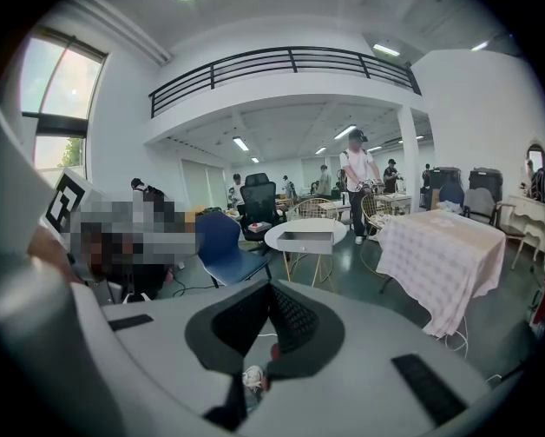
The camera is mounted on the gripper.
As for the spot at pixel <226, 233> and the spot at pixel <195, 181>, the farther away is the spot at pixel <195, 181>.
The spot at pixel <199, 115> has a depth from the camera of 1.67 m.
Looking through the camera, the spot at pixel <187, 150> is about 3.32 m away.
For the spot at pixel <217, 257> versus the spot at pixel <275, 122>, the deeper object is the spot at pixel <275, 122>.
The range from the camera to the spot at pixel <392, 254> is 0.67 m.
